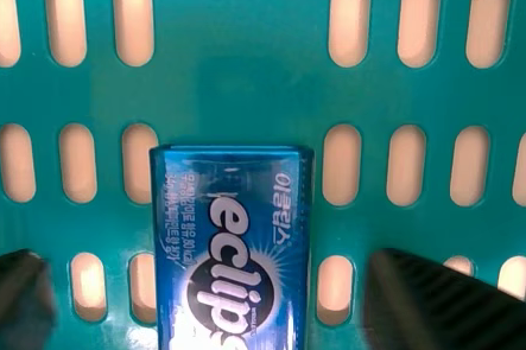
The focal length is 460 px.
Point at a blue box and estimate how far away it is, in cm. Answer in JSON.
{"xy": [232, 204], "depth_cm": 11.2}
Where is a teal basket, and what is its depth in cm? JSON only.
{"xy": [242, 71], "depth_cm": 12.5}
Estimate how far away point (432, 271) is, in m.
0.110
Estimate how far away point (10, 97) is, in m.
0.128
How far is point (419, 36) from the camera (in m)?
0.121
